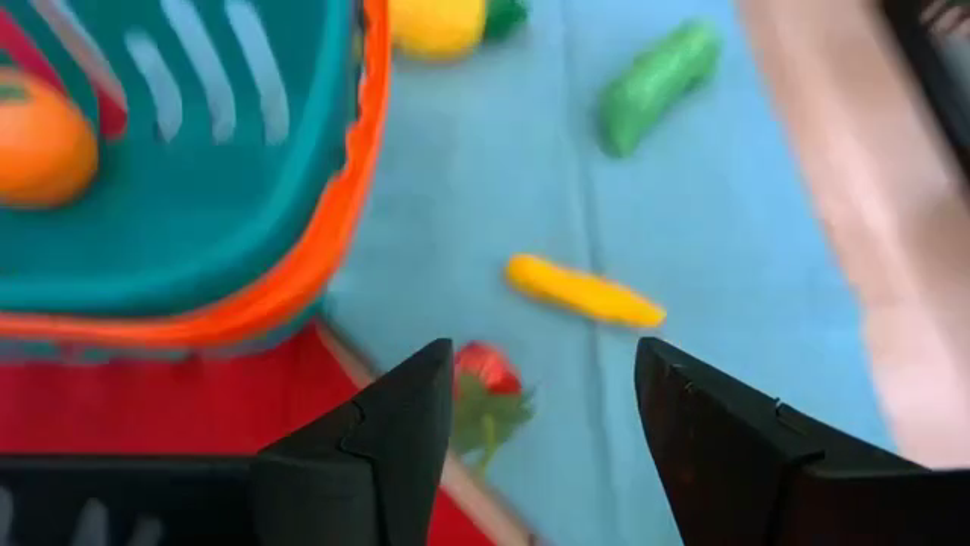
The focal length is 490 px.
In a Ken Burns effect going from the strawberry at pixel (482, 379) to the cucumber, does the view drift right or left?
right
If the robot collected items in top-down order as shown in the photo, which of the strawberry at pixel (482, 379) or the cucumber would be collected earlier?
the cucumber
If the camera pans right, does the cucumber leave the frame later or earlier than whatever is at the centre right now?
later
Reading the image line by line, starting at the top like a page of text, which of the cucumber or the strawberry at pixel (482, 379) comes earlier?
the cucumber
